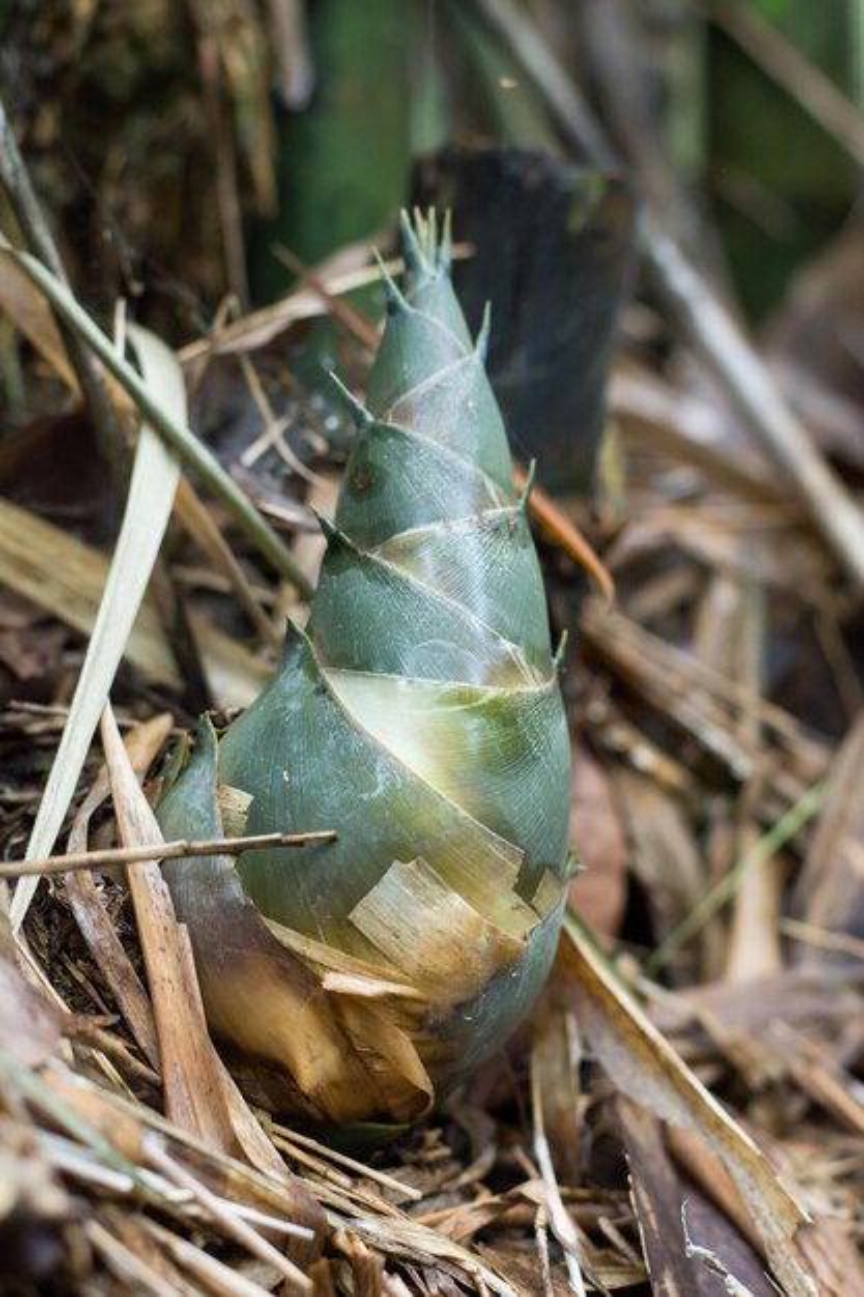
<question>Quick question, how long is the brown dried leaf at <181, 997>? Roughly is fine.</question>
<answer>5 inches</answer>
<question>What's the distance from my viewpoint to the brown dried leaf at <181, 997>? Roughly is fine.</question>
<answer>17 inches</answer>
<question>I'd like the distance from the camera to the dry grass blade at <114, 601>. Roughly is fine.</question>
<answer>19 inches</answer>
